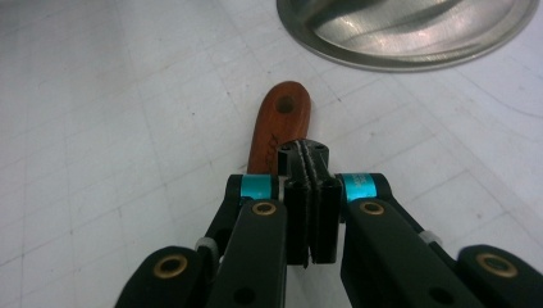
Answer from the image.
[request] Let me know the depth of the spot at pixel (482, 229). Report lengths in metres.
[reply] approx. 0.100 metres
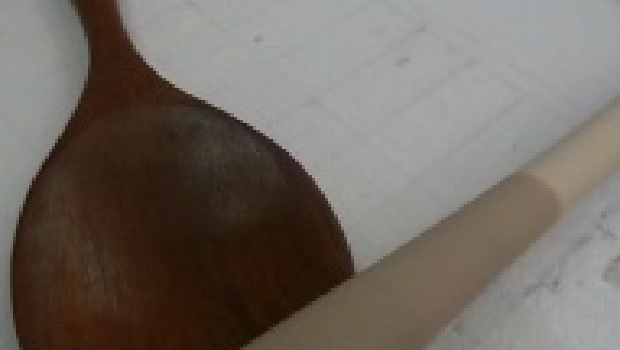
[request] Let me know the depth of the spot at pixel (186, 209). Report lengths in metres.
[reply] approx. 0.160 metres
